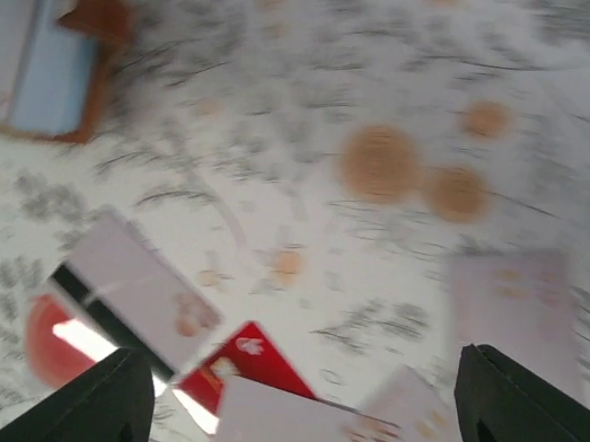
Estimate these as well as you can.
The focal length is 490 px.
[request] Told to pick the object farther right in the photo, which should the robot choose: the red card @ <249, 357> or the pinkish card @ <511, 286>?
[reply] the pinkish card
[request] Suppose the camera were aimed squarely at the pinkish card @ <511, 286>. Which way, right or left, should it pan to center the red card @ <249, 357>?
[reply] left
